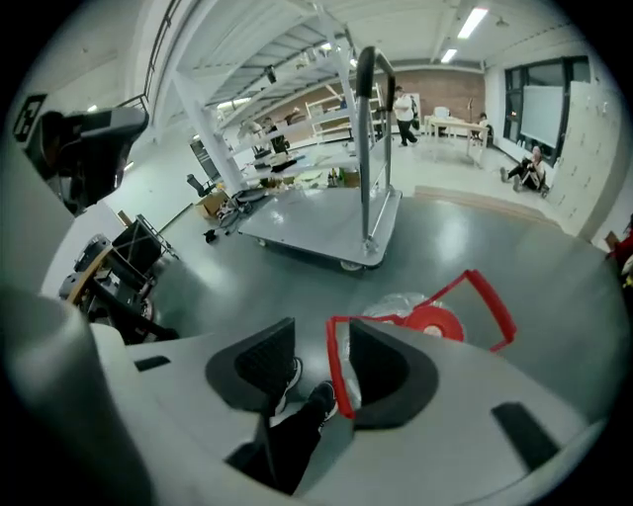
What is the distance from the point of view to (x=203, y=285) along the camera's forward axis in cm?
109.2

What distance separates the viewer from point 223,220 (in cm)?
191.8

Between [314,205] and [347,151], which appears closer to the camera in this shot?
[314,205]

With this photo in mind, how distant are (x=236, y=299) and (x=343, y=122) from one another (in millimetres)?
6813

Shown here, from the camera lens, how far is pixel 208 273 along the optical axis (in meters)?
1.185

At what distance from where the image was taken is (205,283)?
1.102 m

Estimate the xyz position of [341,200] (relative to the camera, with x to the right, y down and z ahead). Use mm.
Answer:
(163, -342, 999)

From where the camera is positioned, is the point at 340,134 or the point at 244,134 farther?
the point at 340,134

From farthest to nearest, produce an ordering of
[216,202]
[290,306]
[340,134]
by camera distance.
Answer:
[340,134]
[216,202]
[290,306]

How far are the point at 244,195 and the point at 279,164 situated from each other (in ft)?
2.480

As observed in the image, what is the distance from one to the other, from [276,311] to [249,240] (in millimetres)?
825

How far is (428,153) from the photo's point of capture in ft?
8.171

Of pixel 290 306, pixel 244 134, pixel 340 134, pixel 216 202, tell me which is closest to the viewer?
pixel 290 306

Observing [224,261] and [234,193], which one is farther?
[234,193]

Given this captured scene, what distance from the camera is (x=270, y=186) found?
7.526 feet

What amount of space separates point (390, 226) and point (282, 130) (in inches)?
53.28

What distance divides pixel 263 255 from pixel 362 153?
0.987 metres

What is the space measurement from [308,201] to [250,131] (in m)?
1.549

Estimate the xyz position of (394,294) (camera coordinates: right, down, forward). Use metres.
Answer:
(0.357, 0.210, 0.643)

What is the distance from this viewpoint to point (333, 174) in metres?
1.755

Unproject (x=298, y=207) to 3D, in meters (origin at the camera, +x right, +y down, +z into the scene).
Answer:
(-0.150, -0.320, 1.096)

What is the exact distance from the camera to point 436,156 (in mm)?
2296

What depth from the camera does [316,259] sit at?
0.940 metres
